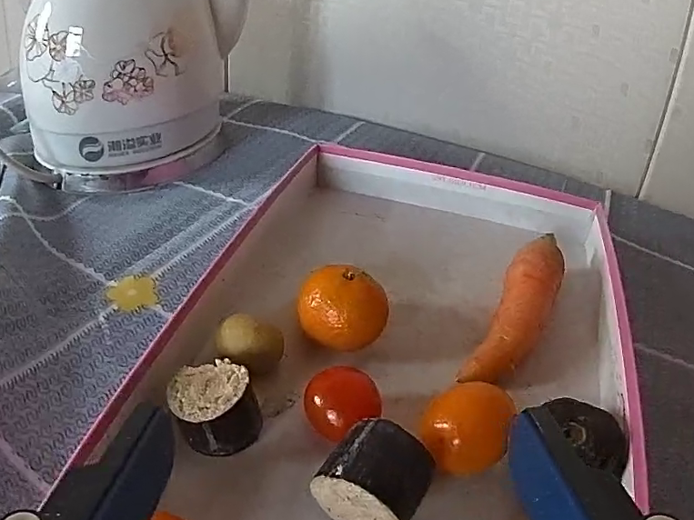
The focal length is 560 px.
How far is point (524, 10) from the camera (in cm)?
37.3
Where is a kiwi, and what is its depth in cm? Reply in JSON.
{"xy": [245, 340], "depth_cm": 22.3}
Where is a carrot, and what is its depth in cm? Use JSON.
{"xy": [533, 274], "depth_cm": 26.1}
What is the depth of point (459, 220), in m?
0.344
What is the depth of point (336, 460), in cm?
17.0
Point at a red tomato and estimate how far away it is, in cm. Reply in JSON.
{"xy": [341, 397], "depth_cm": 20.3}
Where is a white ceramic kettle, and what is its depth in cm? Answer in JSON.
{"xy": [128, 40], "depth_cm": 30.8}
